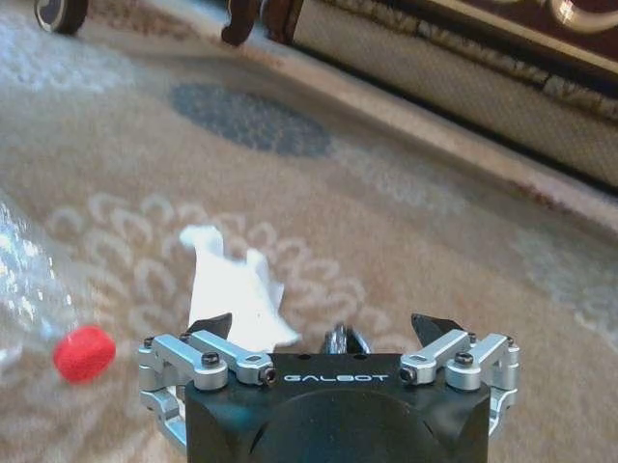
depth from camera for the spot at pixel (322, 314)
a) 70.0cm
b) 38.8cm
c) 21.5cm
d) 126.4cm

b

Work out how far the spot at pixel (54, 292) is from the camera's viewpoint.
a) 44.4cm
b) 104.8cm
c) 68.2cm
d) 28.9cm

d

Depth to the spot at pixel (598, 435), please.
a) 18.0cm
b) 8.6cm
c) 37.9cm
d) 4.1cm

c

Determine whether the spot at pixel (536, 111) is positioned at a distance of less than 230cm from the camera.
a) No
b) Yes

b

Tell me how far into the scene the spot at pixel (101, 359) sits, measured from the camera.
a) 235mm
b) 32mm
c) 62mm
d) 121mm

a

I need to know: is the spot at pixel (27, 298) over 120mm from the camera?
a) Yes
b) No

a

